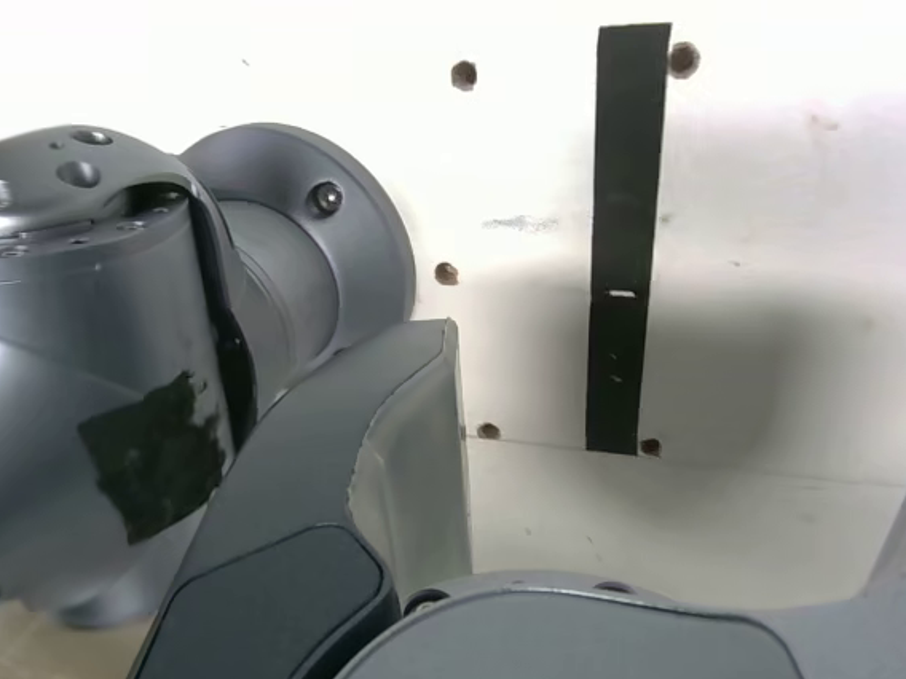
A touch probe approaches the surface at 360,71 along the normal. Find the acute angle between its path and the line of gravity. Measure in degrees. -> 0 degrees
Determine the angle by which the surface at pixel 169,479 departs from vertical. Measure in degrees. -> 19 degrees
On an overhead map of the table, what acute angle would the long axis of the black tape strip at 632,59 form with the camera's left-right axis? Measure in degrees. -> 85 degrees
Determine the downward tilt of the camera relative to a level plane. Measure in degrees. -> 58 degrees
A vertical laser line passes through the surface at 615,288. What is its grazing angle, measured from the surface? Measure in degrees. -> 90 degrees
